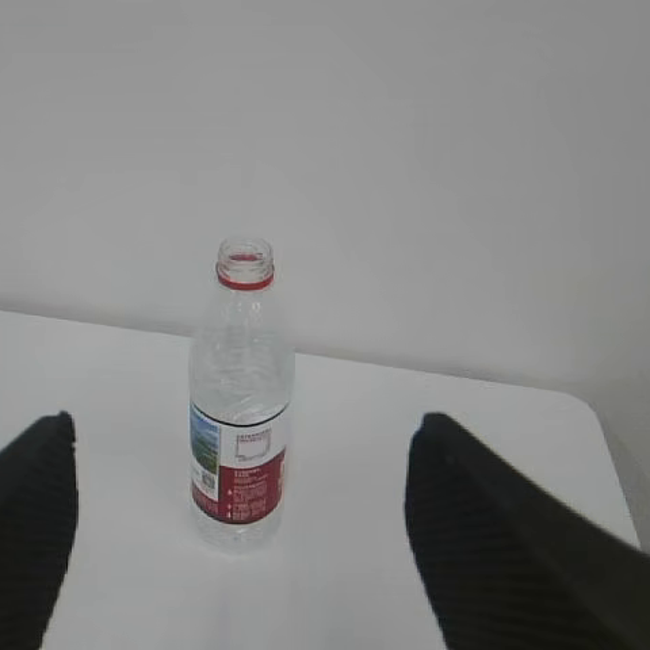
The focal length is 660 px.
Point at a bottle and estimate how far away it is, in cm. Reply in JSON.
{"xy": [241, 398], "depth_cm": 37.8}
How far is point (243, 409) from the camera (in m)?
0.380
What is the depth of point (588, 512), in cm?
49.4
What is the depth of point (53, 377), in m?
0.600
